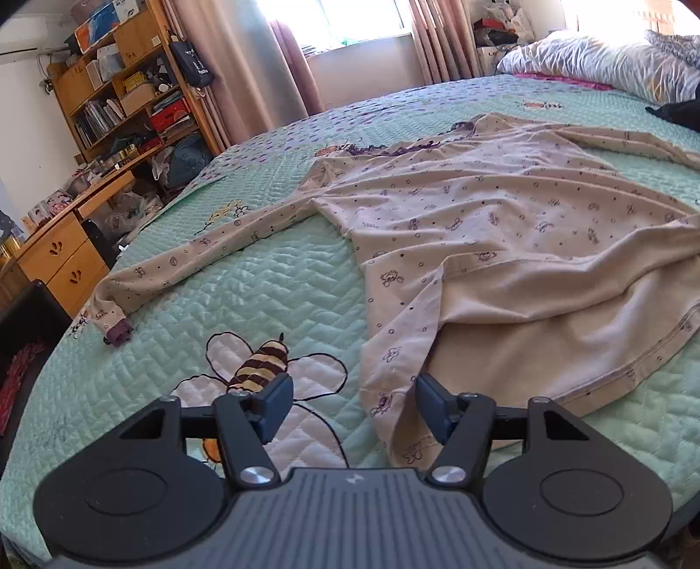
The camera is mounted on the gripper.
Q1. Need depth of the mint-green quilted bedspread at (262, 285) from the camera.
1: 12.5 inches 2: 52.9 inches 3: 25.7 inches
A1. 1: 12.5 inches

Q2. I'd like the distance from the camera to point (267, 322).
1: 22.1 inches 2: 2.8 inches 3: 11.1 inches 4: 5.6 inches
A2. 3: 11.1 inches

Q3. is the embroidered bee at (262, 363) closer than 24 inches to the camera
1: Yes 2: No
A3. 1: Yes

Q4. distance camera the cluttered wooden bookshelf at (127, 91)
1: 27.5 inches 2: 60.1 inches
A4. 2: 60.1 inches

